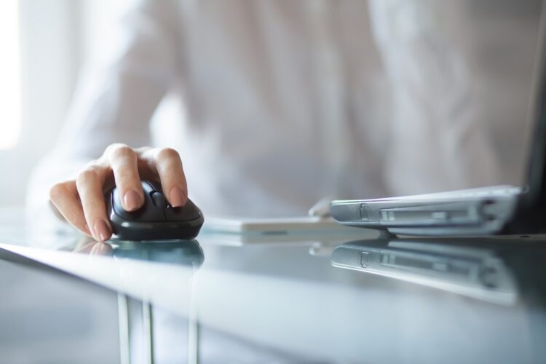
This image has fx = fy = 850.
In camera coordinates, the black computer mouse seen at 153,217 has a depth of 21.0 in.
